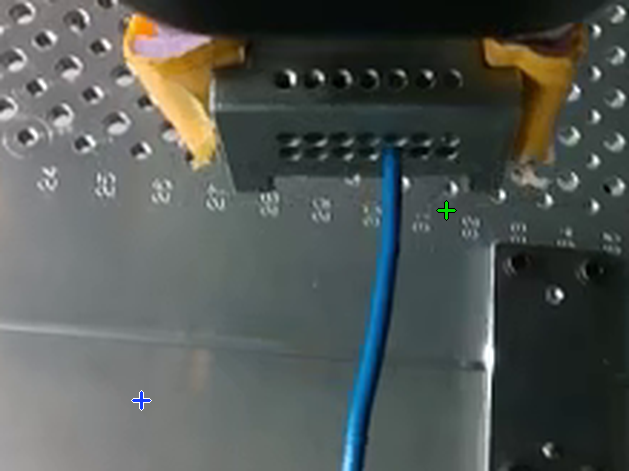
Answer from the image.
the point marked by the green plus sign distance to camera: 33.9 cm.
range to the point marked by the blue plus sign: 30.9 cm.
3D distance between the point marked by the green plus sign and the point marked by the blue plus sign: 13.5 cm.
